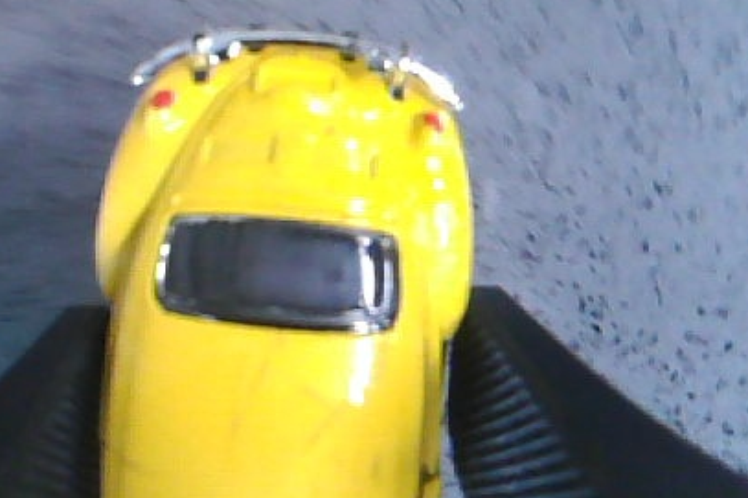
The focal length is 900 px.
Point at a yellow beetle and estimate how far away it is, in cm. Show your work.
Location: (287, 214)
Edges: (112, 316), (459, 318)
Span in the image = √((459 − 112)² + (318 − 316)²) = 347 px
Actual span ≈ 4.1 cm
Depth = focal length × actual span ÷ span in the image = 900 × 4.1 ÷ 347 = 10.6 cm
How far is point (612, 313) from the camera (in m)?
0.206
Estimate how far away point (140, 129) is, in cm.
10.8
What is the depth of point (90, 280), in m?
0.231
